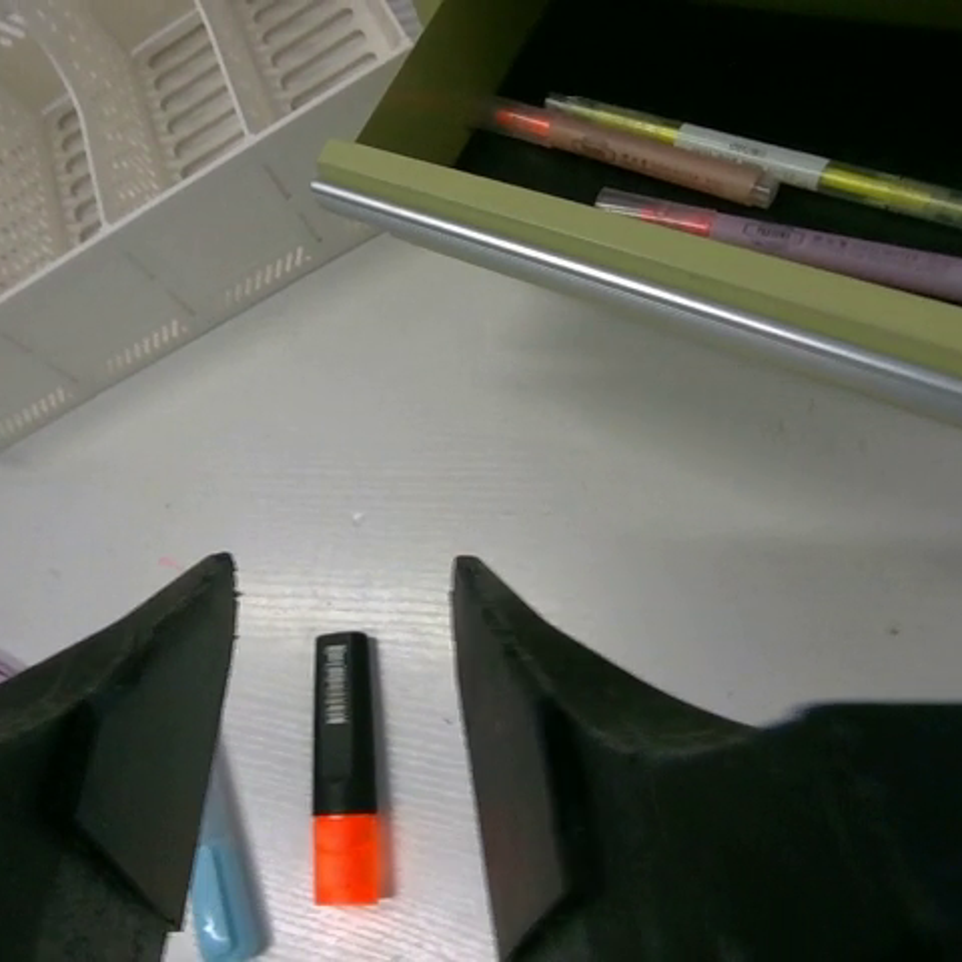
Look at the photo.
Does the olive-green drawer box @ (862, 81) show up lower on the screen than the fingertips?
no
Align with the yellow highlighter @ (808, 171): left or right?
right
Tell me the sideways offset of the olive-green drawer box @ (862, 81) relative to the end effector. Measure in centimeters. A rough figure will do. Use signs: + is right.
16
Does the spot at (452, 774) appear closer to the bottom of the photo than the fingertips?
yes
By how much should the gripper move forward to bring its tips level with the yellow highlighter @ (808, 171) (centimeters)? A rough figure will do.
15
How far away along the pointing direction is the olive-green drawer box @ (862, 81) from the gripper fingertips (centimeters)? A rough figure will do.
18
